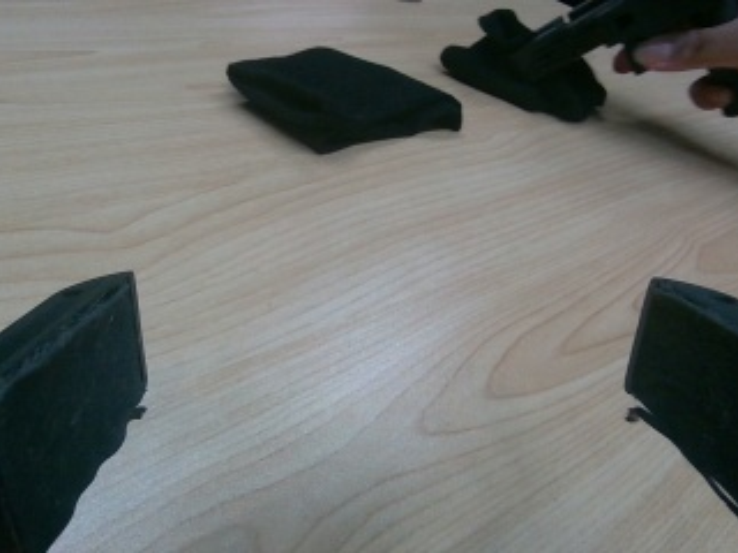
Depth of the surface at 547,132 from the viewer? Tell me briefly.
It's about 32.5 cm away.
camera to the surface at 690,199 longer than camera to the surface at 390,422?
Yes.
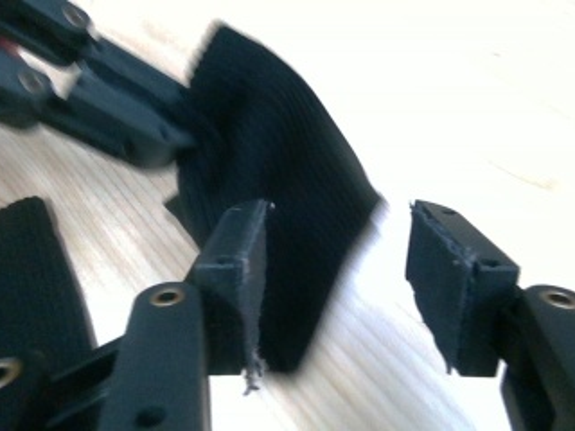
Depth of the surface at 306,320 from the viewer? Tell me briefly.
It's about 16.4 cm away.
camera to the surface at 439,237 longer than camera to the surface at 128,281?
No.
